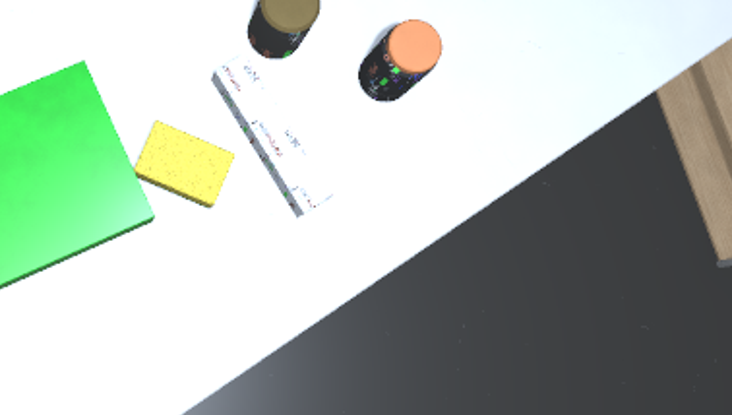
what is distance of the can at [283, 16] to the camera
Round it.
1.3 meters

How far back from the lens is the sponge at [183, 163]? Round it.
1.3 meters

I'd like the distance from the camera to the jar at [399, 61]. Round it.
1.2 meters

